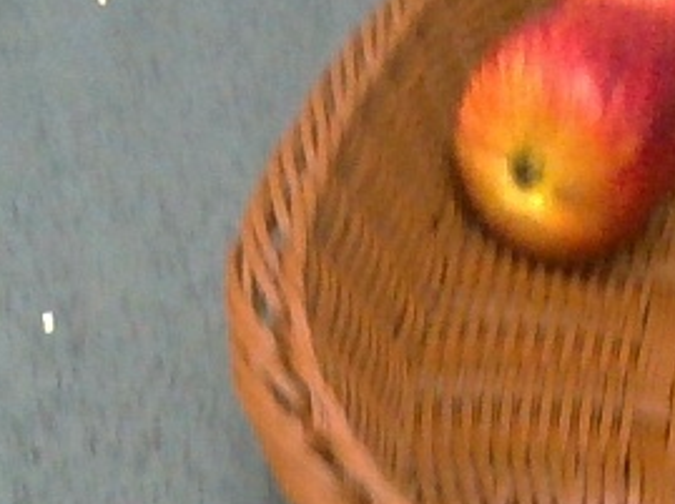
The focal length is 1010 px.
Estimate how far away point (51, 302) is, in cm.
29.0
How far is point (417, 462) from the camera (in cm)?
24.4
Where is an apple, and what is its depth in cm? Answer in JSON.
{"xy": [583, 114], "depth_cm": 26.3}
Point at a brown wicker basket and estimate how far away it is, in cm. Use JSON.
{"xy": [671, 495], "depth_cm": 24.8}
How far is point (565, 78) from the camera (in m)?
0.26
